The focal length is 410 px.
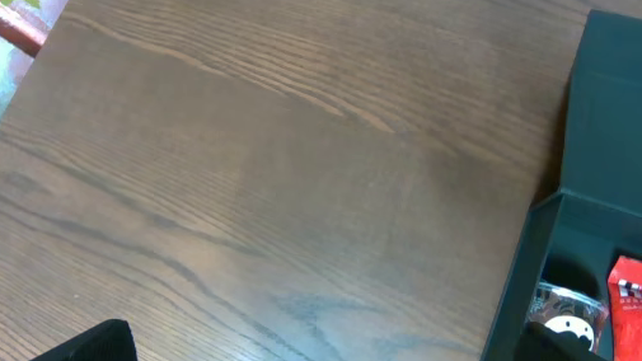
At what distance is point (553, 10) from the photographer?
1.553ft

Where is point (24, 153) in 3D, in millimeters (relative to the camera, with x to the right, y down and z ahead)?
(-397, -36, 547)

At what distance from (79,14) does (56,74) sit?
9.5 centimetres

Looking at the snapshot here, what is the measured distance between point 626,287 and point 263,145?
0.392 m

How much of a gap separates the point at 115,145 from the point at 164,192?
0.326ft

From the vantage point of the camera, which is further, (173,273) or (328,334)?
(173,273)

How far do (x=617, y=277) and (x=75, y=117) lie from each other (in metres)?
0.649

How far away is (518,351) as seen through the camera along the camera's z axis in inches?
3.62

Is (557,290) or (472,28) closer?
(557,290)

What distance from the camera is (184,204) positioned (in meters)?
0.488

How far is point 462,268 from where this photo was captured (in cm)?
41.7

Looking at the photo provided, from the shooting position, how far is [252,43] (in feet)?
1.737

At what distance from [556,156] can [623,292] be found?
0.144 metres

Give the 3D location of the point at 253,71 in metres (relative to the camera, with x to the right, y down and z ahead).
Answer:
(-0.084, -0.135, 0.519)

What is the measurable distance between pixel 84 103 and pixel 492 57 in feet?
1.697

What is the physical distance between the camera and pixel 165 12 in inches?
22.30

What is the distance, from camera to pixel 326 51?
50.9 centimetres

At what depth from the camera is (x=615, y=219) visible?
348 mm

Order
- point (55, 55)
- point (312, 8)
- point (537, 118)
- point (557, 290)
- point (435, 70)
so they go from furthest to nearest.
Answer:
1. point (55, 55)
2. point (312, 8)
3. point (435, 70)
4. point (537, 118)
5. point (557, 290)

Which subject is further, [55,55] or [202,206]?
[55,55]

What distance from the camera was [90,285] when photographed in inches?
18.98

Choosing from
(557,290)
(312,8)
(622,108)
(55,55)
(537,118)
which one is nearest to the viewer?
(557,290)

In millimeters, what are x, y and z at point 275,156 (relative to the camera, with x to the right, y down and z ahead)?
(-53, -27, 484)
